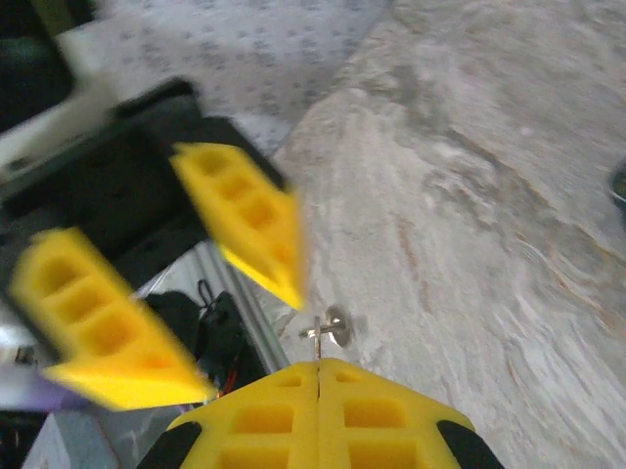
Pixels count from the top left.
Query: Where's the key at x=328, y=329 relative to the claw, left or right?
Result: right
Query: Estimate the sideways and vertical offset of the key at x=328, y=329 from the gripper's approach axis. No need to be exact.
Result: 2 centimeters right, 22 centimeters down
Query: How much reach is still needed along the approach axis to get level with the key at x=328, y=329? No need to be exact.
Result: about 28 centimeters
